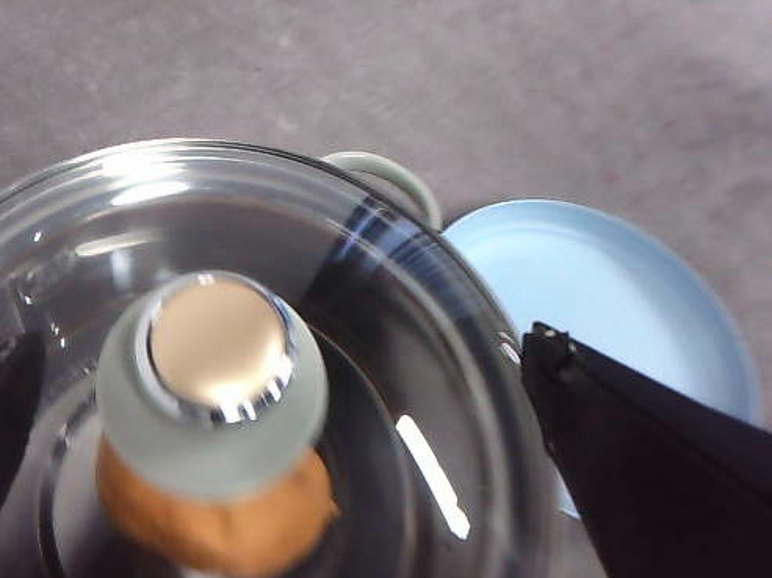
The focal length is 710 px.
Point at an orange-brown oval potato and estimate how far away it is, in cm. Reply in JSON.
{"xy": [256, 534], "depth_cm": 26.5}
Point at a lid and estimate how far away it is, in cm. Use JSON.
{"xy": [412, 462], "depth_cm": 30.6}
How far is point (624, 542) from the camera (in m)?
0.103
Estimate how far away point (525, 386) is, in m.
0.133
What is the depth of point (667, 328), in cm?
44.6
